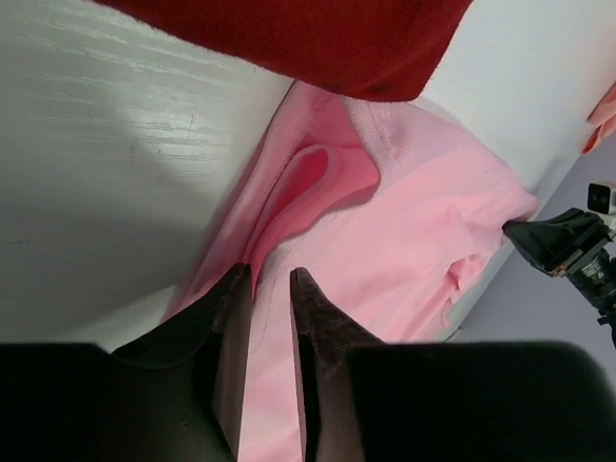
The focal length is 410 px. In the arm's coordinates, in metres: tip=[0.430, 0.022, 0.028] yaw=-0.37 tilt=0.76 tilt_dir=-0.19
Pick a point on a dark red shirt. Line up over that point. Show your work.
Dark red shirt: at (296, 16)
Where the gripper would land: (264, 260)
Gap right in the image ≈ -0.004 m
Gap up in the image ≈ 0.090 m
Image right, in the arm's axes = (cos(yaw), sin(yaw)) = (cos(-0.37), sin(-0.37)) = (0.932, -0.362)
Image up, in the arm's axes = (-sin(yaw), cos(yaw)) = (0.362, 0.932)
Move = gap right × image right + gap up × image up = -0.004 × (0.932, -0.362) + 0.090 × (0.362, 0.932) = (0.029, 0.085) m
Goal = tip + move = (0.430, 0.022) + (0.029, 0.085) = (0.459, 0.107) m
Distance to move = √(0.029² + 0.085²) = 0.090 m
Lined up before the move (within 0.02 m)? 0.090 ≥ 0.02, so no
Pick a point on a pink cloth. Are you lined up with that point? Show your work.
Pink cloth: at (411, 228)
Where the gripper would land: (264, 260)
Gap right in the image ≈ 0.124 m
Gap up in the image ≈ -0.071 m, ignoring height (the point only appears above the landing spot because of the viewpoint)
Image right, in the arm's axes = (cos(yaw), sin(yaw)) = (cos(-0.37), sin(-0.37)) = (0.932, -0.362)
Image up, in the arm's axes = (-sin(yaw), cos(yaw)) = (0.362, 0.932)
Move = gap right × image right + gap up × image up = 0.124 × (0.932, -0.362) + (-0.071) × (0.362, 0.932) = (0.090, -0.111) m
Goal = tip + move = (0.430, 0.022) + (0.090, -0.111) = (0.520, -0.089) m
Distance to move = √(0.090² + (-0.111)²) = 0.143 m
Lined up (within 0.02 m)? 0.143 ≥ 0.02, so no
